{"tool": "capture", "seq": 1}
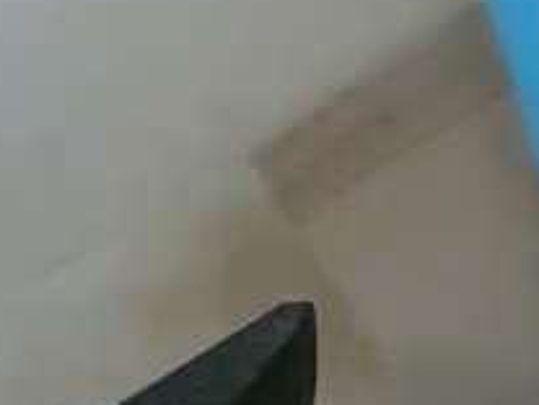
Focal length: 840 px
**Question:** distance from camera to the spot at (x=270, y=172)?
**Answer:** Looks like 11.9 cm.

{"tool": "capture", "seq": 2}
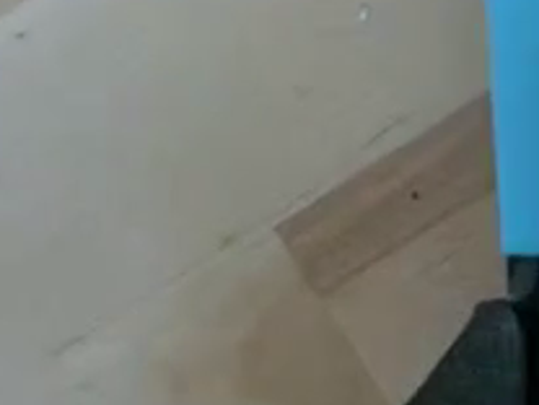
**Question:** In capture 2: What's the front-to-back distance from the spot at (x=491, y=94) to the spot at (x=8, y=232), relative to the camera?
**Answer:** Roughly 2.5 cm farther from the camera.

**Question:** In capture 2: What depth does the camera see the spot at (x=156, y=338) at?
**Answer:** It's roughly 12.4 cm from the lens.

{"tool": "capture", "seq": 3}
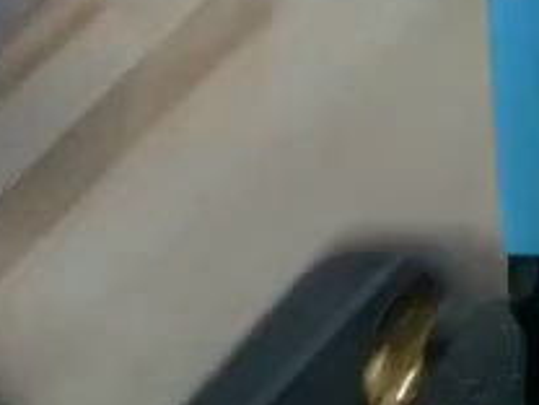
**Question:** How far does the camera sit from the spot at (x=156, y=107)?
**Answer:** Approximately 33.1 cm.

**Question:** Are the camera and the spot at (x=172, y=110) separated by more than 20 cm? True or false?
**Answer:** True.

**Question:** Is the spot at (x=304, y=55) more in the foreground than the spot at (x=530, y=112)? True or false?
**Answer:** False.

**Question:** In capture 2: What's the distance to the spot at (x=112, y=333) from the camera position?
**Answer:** Looks like 12.6 cm.

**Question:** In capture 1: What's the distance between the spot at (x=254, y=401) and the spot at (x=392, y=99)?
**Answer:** Straight line: 4.7 cm.

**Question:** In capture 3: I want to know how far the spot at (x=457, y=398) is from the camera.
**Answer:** Its depth is about 7.5 cm.

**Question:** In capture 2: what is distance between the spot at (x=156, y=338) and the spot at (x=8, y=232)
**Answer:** It comes to 2.6 cm.

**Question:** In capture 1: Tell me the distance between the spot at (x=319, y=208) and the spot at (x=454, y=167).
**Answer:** ~2.0 cm

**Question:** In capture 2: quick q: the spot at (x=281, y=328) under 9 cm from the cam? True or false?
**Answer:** False.

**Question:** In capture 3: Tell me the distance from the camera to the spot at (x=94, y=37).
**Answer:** About 33.9 cm from the camera.

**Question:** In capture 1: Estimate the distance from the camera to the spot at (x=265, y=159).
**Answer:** 11.9 cm, roughly.

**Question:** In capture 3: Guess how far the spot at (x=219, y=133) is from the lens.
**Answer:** The camera is 32.1 cm from the spot at (x=219, y=133).

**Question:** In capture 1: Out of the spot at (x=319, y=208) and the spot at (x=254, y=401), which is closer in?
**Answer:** The spot at (x=254, y=401) is in front.

